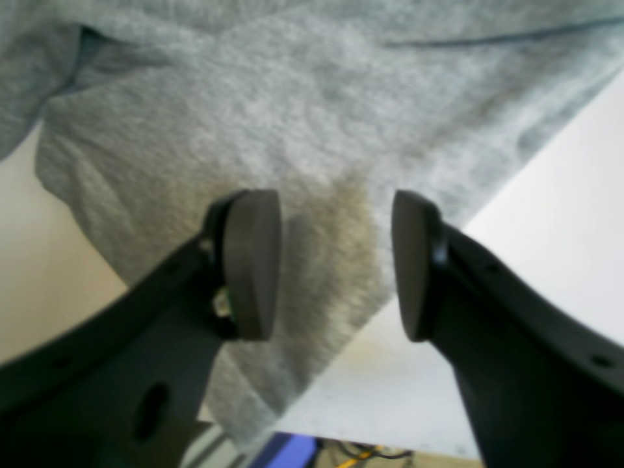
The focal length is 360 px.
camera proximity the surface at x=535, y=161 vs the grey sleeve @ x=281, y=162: surface at x=535, y=161
